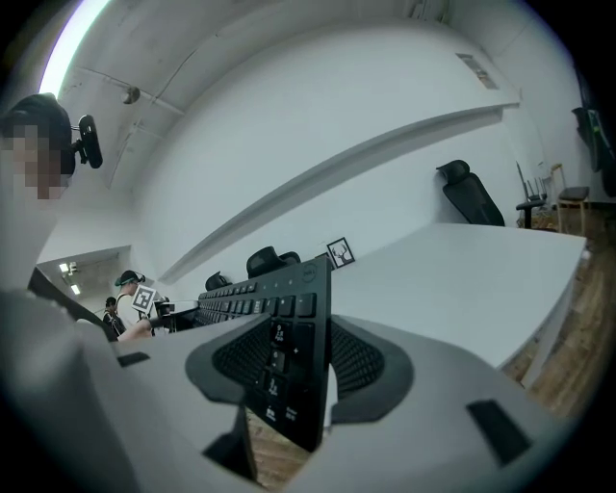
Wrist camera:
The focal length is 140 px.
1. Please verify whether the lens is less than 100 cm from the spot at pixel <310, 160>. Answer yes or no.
yes
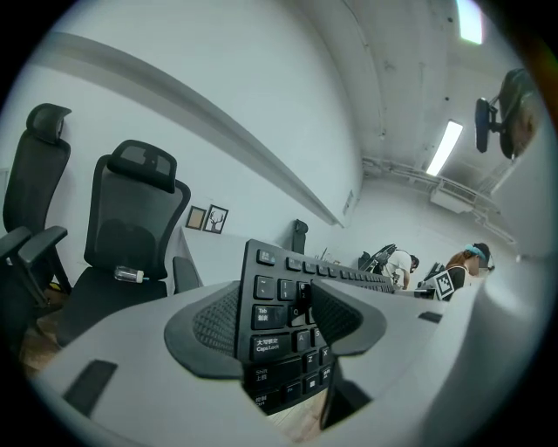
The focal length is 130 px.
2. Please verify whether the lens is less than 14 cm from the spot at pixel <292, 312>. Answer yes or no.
yes
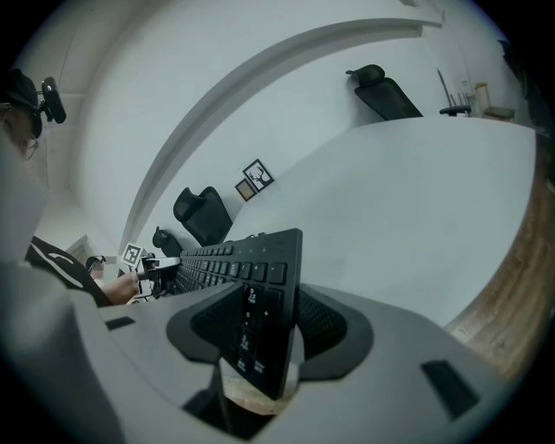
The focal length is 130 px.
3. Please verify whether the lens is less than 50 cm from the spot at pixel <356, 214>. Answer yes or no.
yes
